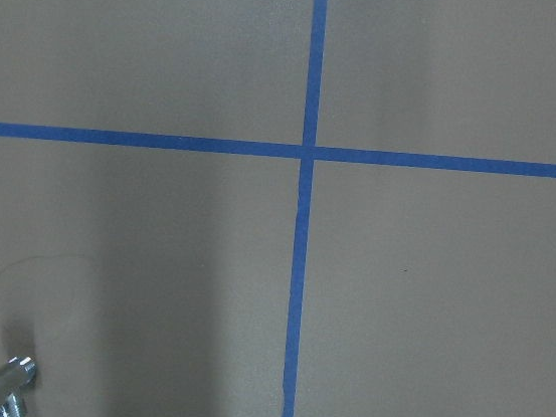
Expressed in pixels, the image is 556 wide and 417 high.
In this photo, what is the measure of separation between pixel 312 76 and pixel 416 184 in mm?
113

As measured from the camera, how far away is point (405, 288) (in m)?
0.354

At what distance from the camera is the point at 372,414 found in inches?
14.05

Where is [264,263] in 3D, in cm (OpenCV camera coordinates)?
(-1.0, 4.2, 35.3)

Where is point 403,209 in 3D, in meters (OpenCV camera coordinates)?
(0.096, 0.001, 0.352)

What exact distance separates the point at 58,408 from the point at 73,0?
12.15 inches

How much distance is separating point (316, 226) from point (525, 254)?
6.42 inches

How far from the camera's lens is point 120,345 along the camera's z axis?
0.355 metres

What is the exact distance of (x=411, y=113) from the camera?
0.350 metres

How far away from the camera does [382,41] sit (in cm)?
34.9

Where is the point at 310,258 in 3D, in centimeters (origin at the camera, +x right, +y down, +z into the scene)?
(2.5, 3.8, 35.3)

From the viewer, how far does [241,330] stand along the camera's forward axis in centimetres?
35.5

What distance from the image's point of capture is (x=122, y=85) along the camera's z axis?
34.9 centimetres

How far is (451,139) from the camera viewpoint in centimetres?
35.1

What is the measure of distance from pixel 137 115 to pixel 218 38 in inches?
3.28

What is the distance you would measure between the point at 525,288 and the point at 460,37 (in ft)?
0.651

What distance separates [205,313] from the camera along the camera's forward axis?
0.354 m

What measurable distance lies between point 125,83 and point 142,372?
0.719 ft
